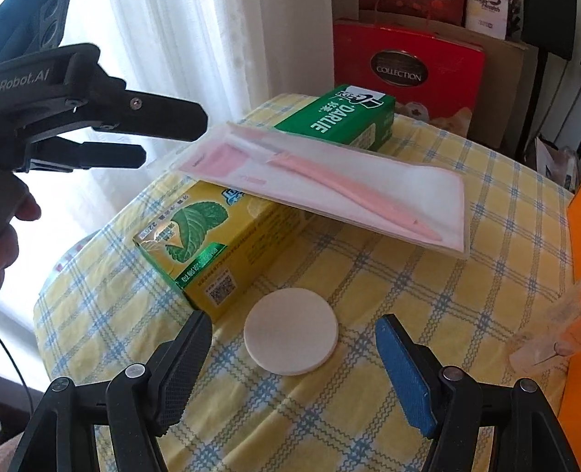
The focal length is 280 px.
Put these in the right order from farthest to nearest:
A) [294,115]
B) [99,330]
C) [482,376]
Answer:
1. [294,115]
2. [99,330]
3. [482,376]

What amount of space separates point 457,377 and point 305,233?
13.5 cm

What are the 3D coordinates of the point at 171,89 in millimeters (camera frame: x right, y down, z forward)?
(-172, -211, 345)

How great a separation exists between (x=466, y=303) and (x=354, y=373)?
0.080m

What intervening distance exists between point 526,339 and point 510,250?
0.069 metres

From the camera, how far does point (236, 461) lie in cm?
10.3

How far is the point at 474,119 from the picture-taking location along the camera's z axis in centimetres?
51.0

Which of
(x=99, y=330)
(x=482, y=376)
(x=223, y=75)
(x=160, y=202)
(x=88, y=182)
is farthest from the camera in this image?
(x=88, y=182)

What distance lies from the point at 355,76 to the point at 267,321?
0.557 metres

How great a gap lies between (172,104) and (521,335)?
22.5 centimetres

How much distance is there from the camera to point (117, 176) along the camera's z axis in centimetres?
41.2

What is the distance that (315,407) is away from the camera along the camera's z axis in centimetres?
11.9

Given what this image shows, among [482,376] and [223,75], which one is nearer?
[482,376]

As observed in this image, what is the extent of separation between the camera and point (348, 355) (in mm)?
135

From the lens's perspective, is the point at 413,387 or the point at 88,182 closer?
the point at 413,387

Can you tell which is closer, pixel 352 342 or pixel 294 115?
pixel 352 342

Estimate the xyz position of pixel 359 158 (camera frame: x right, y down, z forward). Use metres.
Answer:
(0.042, -0.048, 0.166)

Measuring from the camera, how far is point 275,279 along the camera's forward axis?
6.65 inches

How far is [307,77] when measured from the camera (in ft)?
1.474

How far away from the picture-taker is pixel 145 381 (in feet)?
0.216

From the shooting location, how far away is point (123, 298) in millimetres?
172

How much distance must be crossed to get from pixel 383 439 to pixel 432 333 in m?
0.064

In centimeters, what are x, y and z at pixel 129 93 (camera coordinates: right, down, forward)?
(-6.2, -5.6, 8.7)
